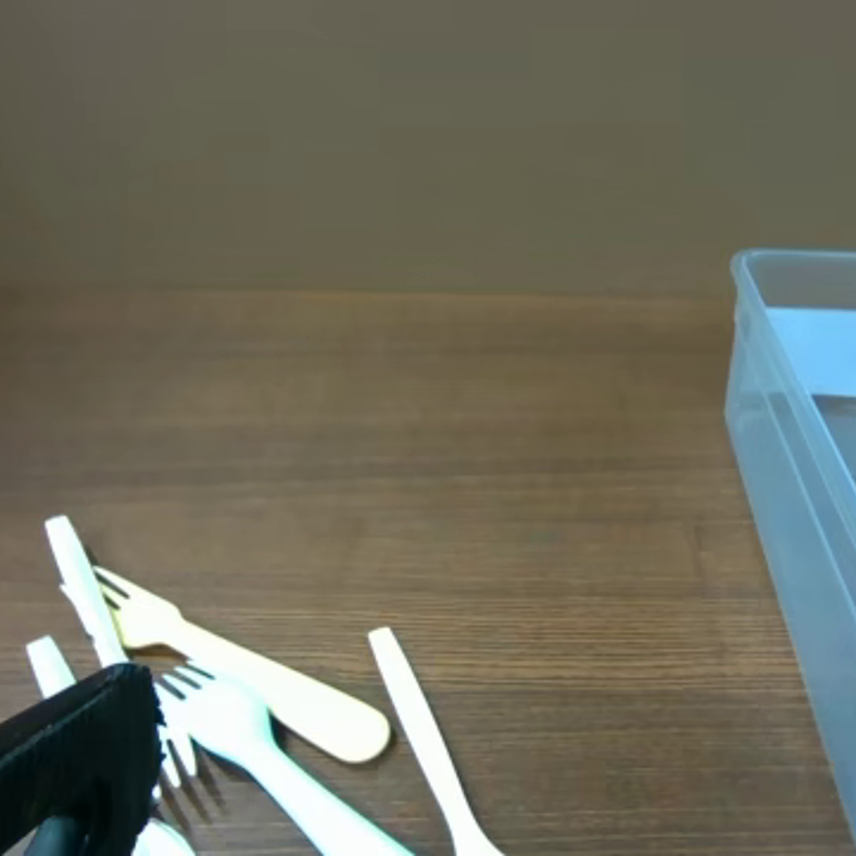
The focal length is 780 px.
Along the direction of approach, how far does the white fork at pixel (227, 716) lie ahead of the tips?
0.125 m
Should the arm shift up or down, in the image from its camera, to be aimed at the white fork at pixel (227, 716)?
Down
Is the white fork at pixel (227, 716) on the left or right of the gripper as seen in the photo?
Left
